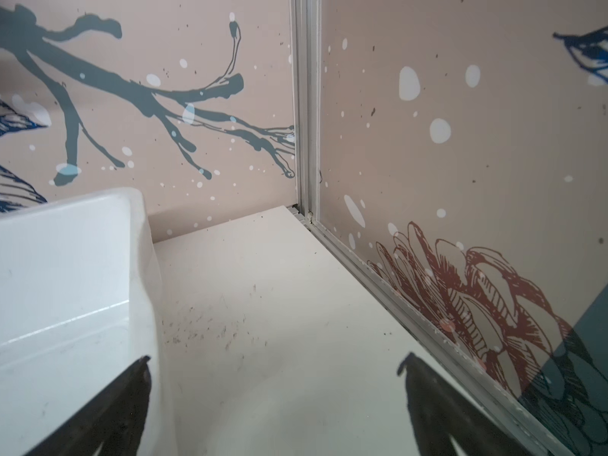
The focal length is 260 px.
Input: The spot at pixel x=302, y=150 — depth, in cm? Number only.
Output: 51.5
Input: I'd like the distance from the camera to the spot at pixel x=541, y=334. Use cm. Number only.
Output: 25.5
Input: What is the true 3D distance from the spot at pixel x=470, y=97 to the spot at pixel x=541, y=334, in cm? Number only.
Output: 21.0
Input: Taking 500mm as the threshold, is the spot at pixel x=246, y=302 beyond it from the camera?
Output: No
